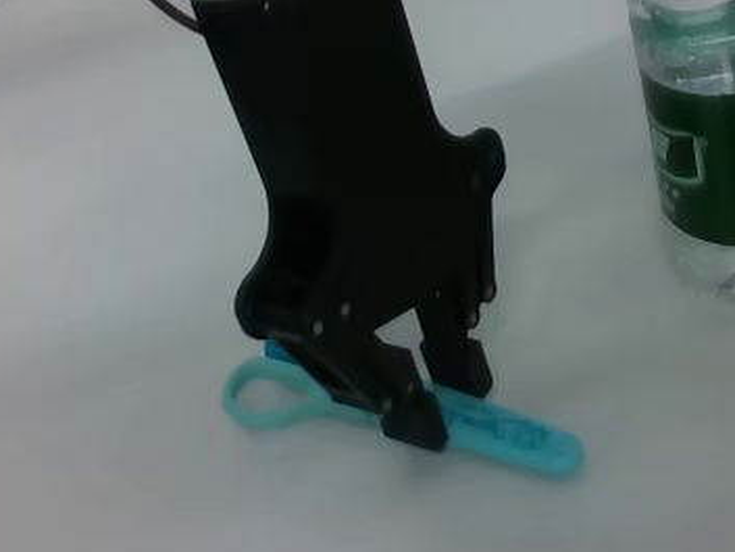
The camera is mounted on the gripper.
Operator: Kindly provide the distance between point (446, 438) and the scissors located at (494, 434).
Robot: about 1.4 cm
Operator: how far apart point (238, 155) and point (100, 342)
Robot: about 11.2 cm
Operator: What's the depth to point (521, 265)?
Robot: about 42.7 cm
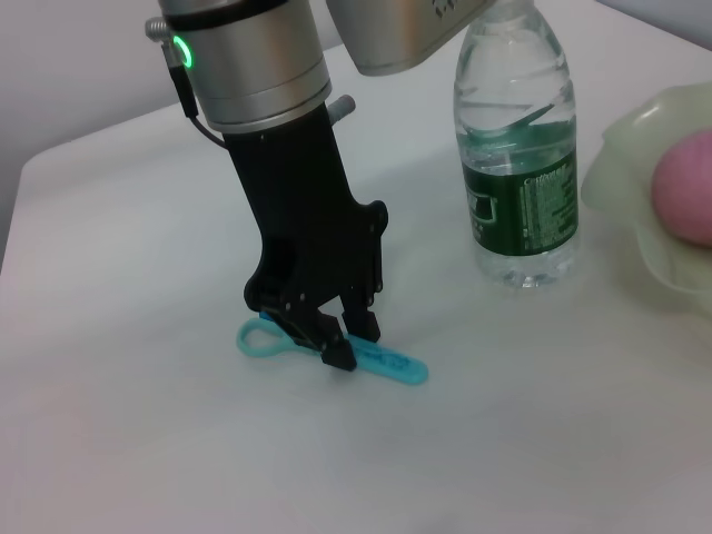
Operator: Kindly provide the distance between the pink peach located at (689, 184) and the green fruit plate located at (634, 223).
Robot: about 4.5 cm
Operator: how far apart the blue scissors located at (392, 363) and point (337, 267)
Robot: about 7.1 cm
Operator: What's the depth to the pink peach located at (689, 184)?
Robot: about 35.4 cm
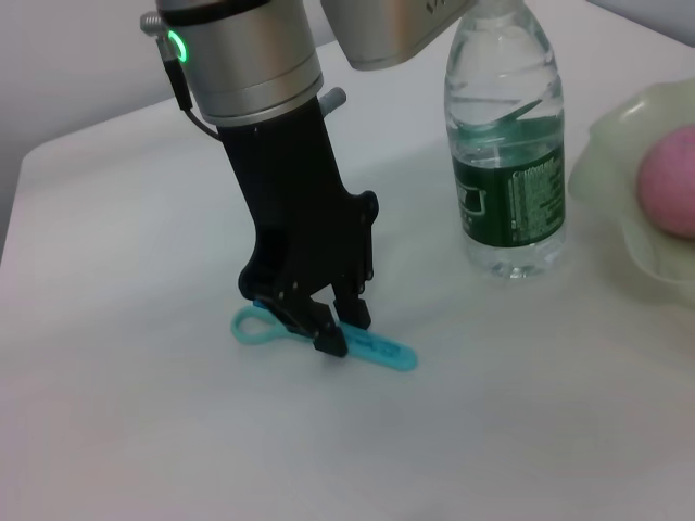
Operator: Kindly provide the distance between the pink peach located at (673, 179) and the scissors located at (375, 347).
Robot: about 18.3 cm
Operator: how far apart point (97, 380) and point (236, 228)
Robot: about 15.1 cm
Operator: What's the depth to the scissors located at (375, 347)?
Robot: about 36.2 cm
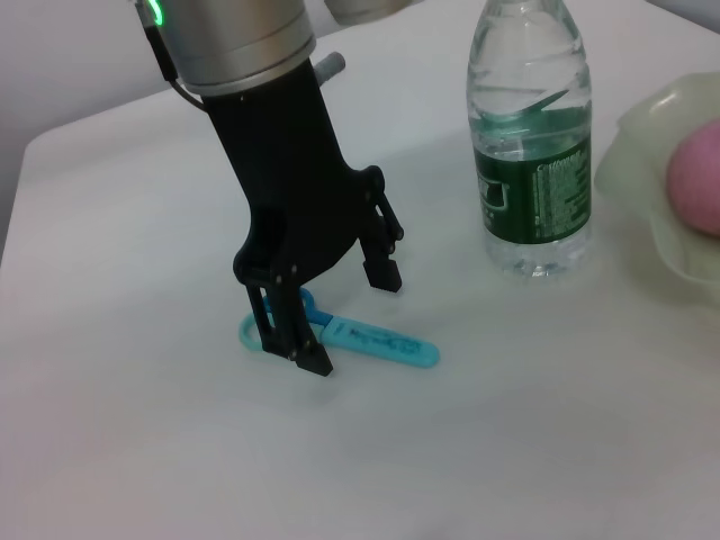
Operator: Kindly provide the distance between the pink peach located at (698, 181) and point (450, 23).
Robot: about 39.6 cm
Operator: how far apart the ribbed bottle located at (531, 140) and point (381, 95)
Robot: about 29.6 cm
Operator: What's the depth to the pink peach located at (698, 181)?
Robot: about 35.4 cm
